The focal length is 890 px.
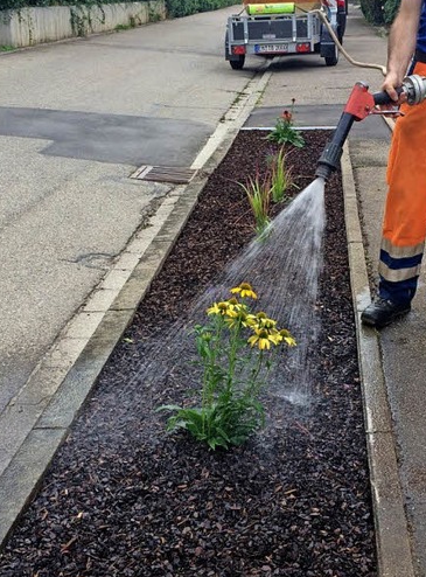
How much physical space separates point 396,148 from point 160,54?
17.5 meters

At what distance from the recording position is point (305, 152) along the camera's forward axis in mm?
9442

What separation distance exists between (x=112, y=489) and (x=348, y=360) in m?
1.58

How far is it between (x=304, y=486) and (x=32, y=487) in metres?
1.00

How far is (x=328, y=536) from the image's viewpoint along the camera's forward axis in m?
2.98

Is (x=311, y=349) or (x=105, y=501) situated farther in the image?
(x=311, y=349)

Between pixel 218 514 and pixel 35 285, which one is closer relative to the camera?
pixel 218 514

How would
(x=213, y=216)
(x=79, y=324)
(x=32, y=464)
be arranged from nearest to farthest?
(x=32, y=464) < (x=79, y=324) < (x=213, y=216)

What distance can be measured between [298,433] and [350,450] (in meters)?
0.24

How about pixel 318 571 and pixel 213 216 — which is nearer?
pixel 318 571

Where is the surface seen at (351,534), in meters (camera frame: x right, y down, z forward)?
(0.47, 0.84, 2.99)

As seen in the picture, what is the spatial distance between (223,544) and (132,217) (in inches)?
181

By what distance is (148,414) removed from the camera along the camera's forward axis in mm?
3844

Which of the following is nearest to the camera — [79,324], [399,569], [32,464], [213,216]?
[399,569]

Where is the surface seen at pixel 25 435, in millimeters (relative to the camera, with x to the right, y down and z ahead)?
(-787, 615, 3760)

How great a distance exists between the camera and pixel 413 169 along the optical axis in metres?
4.41

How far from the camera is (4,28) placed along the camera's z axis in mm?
19912

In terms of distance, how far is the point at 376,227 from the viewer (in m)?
6.69

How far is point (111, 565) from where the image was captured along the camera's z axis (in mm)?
2852

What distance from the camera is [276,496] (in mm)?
3207

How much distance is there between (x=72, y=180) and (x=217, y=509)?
18.9 feet

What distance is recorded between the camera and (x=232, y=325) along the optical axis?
3355mm

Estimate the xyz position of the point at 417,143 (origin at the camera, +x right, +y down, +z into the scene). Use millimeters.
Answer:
(1006, -715, 4353)
